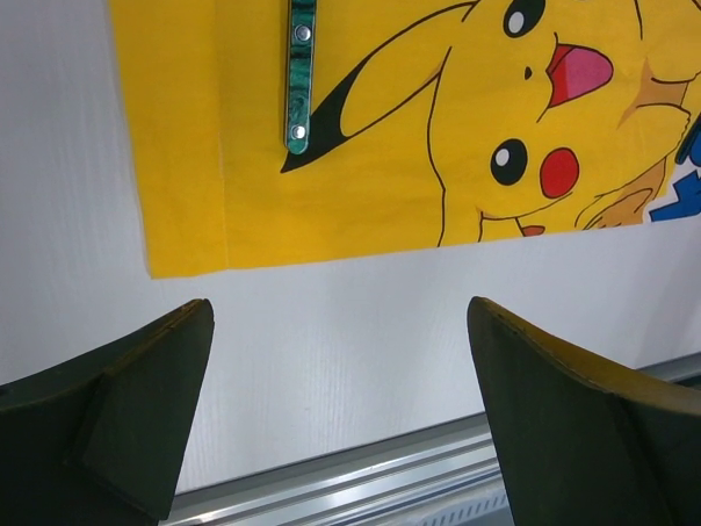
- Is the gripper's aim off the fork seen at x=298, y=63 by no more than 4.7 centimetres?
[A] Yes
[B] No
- A
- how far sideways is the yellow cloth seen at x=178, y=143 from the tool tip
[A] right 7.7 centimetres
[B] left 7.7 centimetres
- B
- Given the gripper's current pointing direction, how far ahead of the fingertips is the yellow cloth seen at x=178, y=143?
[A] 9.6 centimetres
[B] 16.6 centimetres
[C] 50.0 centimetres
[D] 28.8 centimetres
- A
